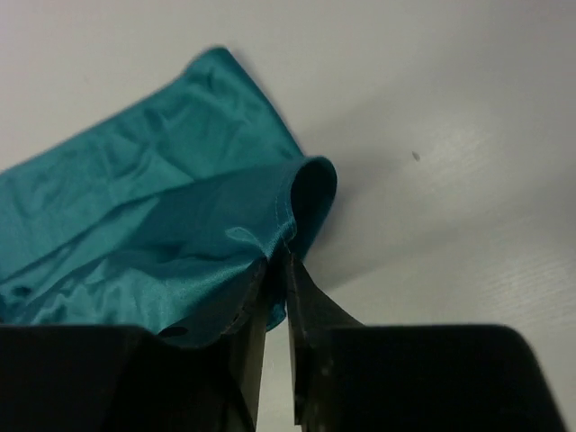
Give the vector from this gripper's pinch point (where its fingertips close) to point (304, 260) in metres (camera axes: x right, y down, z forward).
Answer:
(0.018, 0.016, 0.152)

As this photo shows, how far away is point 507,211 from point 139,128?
0.327 metres

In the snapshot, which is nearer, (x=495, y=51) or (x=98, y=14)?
(x=495, y=51)

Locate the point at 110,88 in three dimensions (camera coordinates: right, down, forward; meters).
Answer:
(-0.192, -0.139, 0.377)

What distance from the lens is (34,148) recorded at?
1.379 feet

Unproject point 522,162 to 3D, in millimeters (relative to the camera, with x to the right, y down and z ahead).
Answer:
(161, -39, 243)

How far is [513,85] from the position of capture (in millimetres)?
245

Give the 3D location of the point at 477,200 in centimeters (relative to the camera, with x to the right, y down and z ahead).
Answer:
(13.5, -1.3, 25.4)

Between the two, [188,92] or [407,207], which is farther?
[188,92]

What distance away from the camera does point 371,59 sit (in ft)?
0.916

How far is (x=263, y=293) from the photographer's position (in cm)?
11.7

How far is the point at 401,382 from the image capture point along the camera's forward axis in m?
0.031

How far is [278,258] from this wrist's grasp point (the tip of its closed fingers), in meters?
0.002

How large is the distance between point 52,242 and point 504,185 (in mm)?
426

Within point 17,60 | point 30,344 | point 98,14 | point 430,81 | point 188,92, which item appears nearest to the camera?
point 30,344

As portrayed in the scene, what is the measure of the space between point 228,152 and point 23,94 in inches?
11.85

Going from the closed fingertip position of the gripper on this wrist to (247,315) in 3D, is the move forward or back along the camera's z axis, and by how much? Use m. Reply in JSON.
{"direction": "back", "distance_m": 0.063}

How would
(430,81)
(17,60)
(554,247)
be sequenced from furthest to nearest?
(17,60), (430,81), (554,247)

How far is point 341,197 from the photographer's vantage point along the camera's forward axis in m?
0.290

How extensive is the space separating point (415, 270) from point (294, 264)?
0.553ft

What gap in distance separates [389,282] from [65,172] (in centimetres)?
34.7

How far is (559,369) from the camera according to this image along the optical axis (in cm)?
23.8

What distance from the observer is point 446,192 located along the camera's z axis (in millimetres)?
261

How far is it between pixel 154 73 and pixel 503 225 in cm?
34.1

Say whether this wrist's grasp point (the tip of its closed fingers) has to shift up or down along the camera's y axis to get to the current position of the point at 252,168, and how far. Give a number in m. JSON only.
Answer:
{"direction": "up", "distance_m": 0.062}

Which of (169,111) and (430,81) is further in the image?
(169,111)

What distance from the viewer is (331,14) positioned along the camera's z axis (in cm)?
29.0
